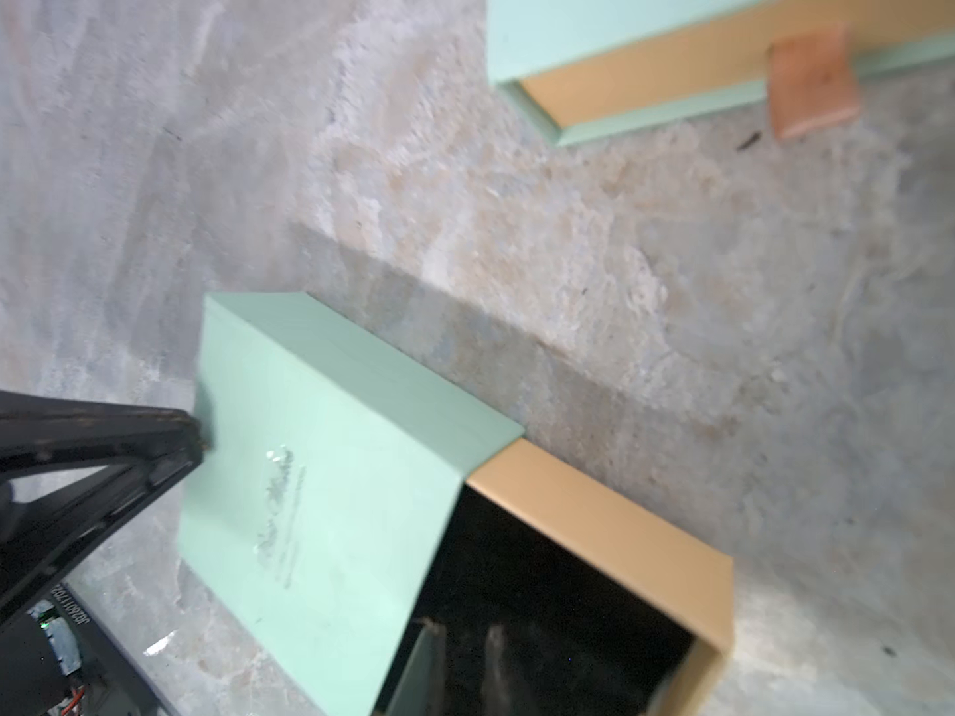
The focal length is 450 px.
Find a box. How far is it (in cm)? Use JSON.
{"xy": [375, 507], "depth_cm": 10.6}
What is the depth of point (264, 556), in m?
0.13
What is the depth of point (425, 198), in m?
0.13
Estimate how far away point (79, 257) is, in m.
0.23
